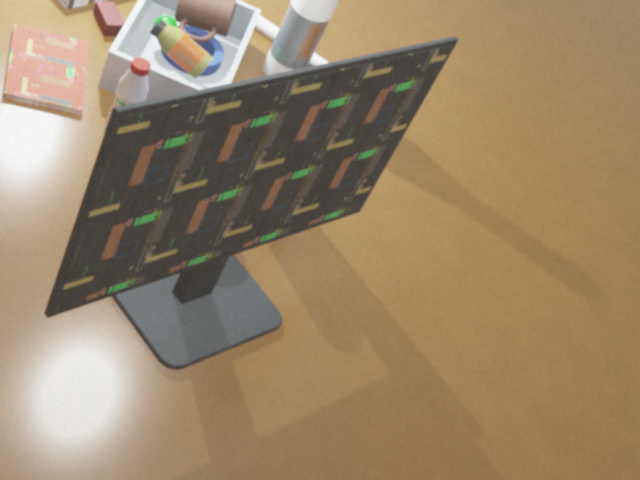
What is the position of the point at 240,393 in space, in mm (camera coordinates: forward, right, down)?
(1549, -109, 210)

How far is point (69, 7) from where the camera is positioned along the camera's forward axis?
6.514 ft

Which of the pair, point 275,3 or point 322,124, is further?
point 275,3

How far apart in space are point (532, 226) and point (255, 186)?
2.530ft

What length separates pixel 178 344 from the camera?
155.4 cm

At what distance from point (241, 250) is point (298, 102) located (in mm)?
287

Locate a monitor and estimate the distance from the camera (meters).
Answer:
(231, 192), 1.430 meters

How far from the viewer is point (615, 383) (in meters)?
1.858

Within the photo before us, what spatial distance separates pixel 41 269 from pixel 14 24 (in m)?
0.527

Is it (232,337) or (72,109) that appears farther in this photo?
(72,109)

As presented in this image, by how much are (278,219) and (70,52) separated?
55.6 centimetres

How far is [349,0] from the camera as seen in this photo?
7.769 ft

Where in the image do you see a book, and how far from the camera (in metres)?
(46,70), 1.836 metres

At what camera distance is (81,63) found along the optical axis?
1881 mm

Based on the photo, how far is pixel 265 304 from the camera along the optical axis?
5.470 feet

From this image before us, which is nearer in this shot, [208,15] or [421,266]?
[421,266]

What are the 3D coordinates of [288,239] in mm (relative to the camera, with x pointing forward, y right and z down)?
(1797, -50, -1)

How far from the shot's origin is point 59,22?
1.952 meters

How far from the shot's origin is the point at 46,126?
5.787 feet
